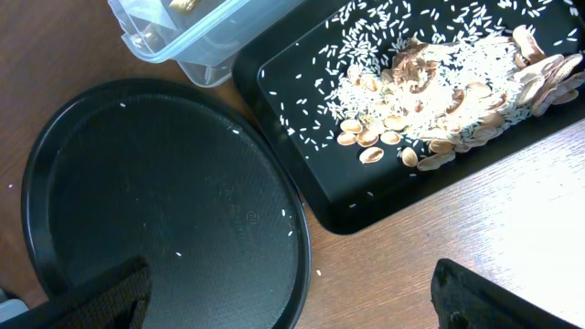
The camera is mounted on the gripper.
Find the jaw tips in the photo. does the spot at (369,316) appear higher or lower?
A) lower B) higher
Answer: A)
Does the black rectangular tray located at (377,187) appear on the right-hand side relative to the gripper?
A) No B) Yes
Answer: B)
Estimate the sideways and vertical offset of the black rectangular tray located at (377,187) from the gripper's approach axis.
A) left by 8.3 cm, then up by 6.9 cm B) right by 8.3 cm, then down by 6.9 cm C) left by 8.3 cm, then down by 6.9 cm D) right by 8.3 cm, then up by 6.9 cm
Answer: B)
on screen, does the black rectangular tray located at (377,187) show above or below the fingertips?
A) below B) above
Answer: B)
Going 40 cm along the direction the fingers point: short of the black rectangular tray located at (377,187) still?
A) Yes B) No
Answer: B)
